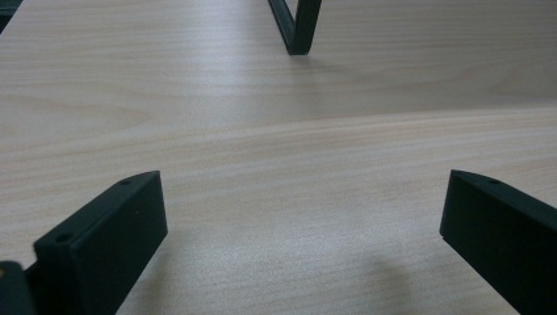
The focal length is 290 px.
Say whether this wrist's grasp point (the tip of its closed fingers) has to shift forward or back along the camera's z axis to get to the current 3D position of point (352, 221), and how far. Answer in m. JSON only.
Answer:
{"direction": "forward", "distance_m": 0.022}

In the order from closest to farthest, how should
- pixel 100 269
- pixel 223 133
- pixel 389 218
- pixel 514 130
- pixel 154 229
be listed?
pixel 100 269
pixel 154 229
pixel 389 218
pixel 223 133
pixel 514 130

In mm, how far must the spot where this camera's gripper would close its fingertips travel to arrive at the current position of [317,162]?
43

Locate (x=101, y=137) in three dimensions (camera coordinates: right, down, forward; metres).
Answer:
(-0.092, -0.010, 0.148)

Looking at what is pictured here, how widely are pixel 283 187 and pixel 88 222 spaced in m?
0.091

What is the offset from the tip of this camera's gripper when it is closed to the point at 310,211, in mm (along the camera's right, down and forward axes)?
(5, 19, 22)

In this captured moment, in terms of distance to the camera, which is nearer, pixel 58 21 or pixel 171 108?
pixel 171 108

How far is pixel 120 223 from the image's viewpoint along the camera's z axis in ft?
0.226

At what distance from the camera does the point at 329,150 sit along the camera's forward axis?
0.159m

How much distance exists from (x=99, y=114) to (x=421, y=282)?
18.1 cm

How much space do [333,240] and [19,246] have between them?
12.6cm

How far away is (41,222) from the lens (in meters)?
0.118

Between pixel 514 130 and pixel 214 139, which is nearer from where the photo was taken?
pixel 214 139

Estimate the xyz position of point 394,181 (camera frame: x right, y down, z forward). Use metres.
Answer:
(0.063, 0.013, 0.151)

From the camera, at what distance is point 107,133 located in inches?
5.89

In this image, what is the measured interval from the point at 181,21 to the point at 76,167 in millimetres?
145

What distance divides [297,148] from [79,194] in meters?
0.107

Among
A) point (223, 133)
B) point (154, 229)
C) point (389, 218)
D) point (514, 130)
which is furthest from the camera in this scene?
point (514, 130)

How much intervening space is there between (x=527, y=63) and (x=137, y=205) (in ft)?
1.048

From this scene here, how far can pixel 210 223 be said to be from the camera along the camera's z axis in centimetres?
12.6

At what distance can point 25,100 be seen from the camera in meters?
0.158

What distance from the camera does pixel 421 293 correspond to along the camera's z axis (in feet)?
0.384

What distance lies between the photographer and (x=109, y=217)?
0.065 metres

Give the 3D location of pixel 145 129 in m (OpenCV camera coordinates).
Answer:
(-0.072, -0.015, 0.154)

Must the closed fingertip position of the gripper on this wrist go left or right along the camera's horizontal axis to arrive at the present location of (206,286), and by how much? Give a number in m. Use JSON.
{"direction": "left", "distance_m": 0.038}

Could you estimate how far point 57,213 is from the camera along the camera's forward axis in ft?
0.396

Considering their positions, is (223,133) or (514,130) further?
(514,130)
